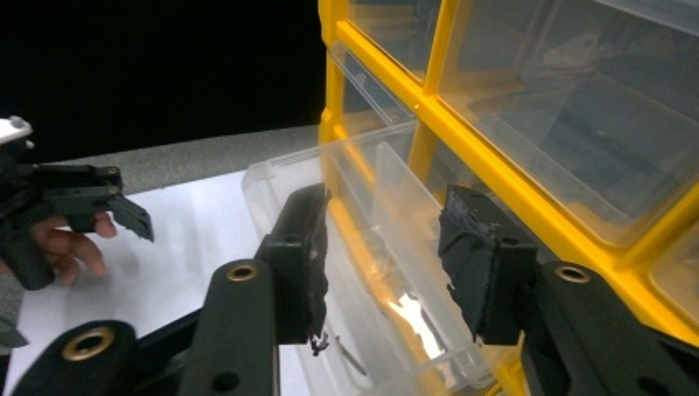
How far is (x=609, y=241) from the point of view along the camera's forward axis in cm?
12.1

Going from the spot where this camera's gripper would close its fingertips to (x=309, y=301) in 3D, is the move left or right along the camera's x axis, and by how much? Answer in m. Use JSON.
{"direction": "left", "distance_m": 0.018}

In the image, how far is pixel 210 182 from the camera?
44.6 cm

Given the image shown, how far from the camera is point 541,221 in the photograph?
0.14m

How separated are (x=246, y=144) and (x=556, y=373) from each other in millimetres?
1452

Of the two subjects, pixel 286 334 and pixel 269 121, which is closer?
pixel 286 334

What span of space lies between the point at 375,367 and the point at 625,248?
23.3 centimetres

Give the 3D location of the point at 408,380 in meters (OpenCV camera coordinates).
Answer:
(0.018, 0.056, 0.108)

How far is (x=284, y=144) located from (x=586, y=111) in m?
1.39

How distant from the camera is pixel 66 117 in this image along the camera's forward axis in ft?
3.72

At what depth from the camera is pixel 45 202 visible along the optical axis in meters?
0.26

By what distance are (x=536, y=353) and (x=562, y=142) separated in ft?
0.29

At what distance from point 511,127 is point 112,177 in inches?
11.38

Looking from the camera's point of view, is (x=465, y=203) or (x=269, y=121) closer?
(x=465, y=203)

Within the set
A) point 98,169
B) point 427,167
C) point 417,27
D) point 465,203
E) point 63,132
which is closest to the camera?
point 465,203

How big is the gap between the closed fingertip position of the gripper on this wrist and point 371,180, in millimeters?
117

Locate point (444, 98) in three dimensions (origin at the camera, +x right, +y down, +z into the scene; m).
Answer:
(0.049, -0.052, 0.186)

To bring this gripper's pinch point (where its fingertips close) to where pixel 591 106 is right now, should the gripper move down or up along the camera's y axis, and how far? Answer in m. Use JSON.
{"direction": "up", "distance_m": 0.037}

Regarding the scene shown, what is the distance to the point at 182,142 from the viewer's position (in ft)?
4.64

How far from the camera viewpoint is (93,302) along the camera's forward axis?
0.33 metres

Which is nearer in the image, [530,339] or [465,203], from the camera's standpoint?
[530,339]

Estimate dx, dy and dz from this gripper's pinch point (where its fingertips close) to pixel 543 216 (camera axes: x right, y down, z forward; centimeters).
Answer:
(6.6, 0.1, 2.6)

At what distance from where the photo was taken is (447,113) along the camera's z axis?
184mm

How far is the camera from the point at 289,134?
1.50m

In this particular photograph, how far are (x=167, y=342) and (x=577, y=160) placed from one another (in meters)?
0.14

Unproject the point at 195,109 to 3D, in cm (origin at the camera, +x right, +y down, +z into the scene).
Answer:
(-53.8, -30.8, 125.2)

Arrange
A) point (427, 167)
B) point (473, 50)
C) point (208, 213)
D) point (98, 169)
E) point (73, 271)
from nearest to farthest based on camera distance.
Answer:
point (473, 50) → point (427, 167) → point (98, 169) → point (73, 271) → point (208, 213)
